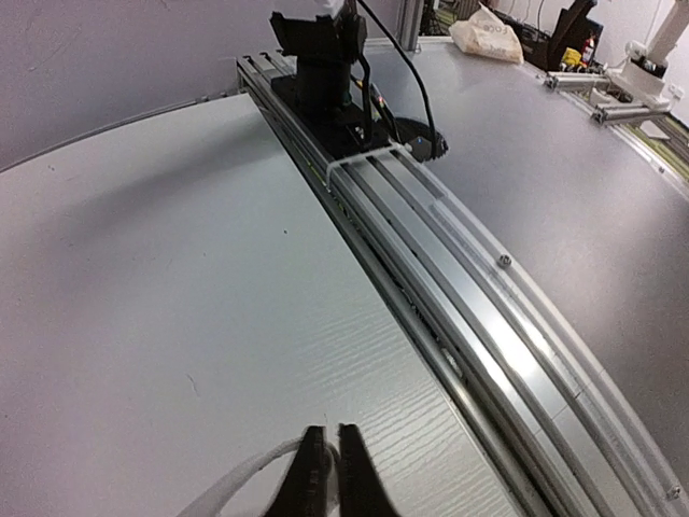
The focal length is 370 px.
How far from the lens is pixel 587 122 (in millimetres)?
505

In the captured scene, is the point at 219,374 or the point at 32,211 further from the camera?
the point at 32,211

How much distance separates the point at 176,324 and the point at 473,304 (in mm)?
217

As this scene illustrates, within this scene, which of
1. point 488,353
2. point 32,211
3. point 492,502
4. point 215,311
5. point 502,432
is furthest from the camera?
point 32,211

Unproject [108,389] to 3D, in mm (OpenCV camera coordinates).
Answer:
(-155, 94, 208)

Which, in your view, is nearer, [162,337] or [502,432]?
[502,432]

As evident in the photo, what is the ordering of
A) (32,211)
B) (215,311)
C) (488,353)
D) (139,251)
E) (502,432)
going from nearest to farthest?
(502,432) < (488,353) < (215,311) < (139,251) < (32,211)

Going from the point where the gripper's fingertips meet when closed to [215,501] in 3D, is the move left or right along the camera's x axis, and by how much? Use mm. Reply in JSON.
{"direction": "left", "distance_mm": 69}

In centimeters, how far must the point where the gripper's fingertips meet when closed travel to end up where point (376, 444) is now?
13.0

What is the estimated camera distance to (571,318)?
0.835 ft

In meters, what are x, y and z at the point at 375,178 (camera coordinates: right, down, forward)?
(0.039, -0.070, 0.343)

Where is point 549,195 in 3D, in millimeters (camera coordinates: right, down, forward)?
(238, -63, 355)

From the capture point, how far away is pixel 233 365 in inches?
9.06

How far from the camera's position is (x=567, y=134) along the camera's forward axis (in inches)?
18.15

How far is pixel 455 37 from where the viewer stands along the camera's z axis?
2.102 ft

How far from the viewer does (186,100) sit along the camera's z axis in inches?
19.50

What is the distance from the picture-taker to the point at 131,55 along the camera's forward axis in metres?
0.400

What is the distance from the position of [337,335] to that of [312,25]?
0.896ft

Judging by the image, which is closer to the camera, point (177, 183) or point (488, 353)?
point (488, 353)

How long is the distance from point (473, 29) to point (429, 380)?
0.672 meters

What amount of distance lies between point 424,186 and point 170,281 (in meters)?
0.241

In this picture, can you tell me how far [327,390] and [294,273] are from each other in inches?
3.79

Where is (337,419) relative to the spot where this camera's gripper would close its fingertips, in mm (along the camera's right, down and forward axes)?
(2, 51, 119)

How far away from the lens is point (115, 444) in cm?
18.5

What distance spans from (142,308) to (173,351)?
0.155 feet

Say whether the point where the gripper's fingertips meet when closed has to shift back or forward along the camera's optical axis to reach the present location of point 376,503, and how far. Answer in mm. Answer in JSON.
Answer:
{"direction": "back", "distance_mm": 35}

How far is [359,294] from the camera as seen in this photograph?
272 millimetres
